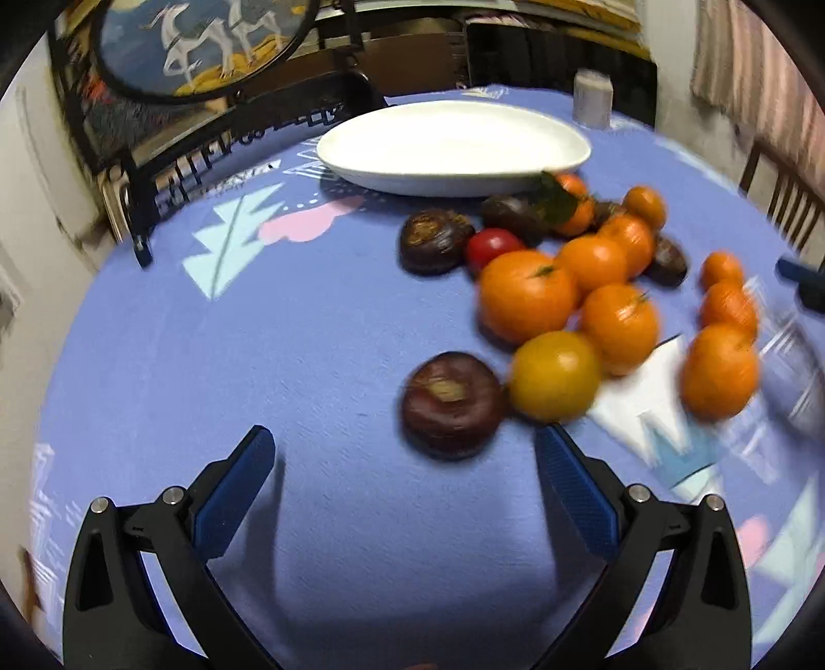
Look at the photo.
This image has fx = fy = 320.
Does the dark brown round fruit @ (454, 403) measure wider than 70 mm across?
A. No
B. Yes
A
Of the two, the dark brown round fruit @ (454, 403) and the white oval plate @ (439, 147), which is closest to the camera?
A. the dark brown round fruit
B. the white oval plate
A
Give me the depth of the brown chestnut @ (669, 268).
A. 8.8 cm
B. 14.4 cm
B
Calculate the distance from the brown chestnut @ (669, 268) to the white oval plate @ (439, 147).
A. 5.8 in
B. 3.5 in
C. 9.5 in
C
